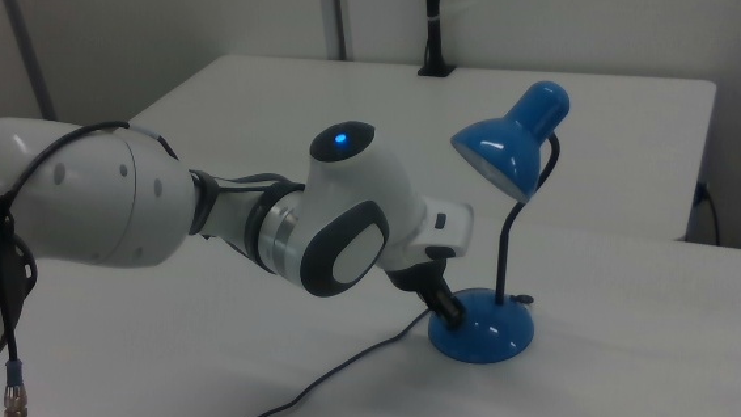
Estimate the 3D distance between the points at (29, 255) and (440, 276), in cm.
50.9
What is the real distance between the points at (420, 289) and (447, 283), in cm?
5.4
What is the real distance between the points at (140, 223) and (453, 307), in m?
0.453
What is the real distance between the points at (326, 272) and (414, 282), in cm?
17.2
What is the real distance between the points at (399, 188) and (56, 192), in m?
0.370
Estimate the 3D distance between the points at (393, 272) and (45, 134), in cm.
45.4
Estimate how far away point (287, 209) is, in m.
0.818
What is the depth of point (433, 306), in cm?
99.1
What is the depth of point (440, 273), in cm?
93.1
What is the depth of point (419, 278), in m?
0.919
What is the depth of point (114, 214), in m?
0.607
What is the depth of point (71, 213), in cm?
58.6
